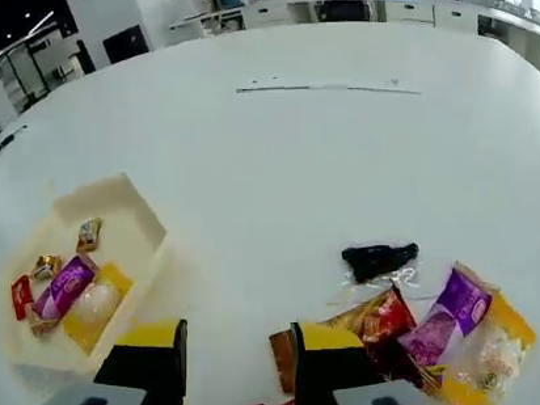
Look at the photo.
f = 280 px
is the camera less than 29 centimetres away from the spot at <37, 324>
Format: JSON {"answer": true}
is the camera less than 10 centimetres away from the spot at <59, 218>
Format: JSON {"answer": false}
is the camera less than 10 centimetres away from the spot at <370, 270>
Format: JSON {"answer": false}
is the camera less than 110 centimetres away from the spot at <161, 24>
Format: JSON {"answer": false}
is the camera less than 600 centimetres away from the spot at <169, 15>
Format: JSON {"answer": true}
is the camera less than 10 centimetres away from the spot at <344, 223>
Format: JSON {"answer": false}
